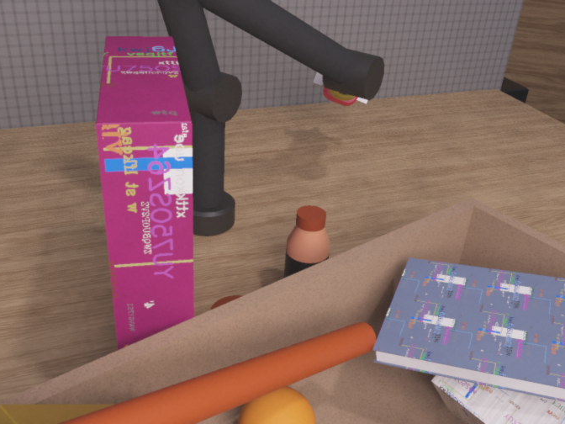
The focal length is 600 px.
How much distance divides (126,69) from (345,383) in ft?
1.11

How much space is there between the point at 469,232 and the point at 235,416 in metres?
0.31

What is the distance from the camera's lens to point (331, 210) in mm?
840

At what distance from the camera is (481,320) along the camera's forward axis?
48.1 centimetres

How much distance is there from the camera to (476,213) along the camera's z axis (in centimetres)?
62.9

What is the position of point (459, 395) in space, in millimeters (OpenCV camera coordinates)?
(139, 144, 472)

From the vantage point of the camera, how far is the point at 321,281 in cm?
51.3

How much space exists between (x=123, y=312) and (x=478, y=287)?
293mm

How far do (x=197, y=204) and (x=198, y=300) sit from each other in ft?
0.48

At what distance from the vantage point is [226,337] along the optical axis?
465mm

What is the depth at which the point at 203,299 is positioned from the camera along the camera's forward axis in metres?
0.66

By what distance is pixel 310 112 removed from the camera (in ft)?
3.79

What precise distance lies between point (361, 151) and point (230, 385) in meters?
0.71

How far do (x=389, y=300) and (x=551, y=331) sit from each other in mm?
173

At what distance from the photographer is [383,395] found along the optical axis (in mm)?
552

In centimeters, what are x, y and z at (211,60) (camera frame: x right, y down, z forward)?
(-7.7, -16.4, 65.4)

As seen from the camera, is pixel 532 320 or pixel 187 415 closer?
pixel 187 415

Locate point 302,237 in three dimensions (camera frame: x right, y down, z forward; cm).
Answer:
(2.0, 2.6, 60.6)

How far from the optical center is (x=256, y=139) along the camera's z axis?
1.03m
